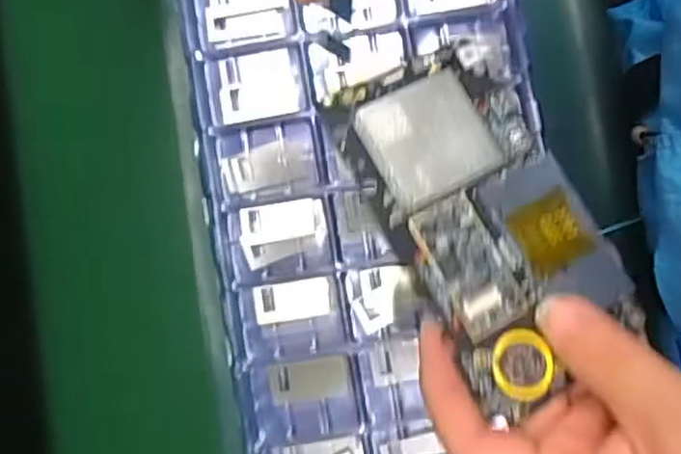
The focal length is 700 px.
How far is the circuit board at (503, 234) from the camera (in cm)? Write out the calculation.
Edges: (388, 71), (563, 386)
Actual size ≈ 12.5 cm
Apparent size = √((563 − 388)² + (386 − 71)²) = 360 px
Depth = focal length × actual size ÷ apparent size = 700 × 12.5 ÷ 360 = 24.3 cm
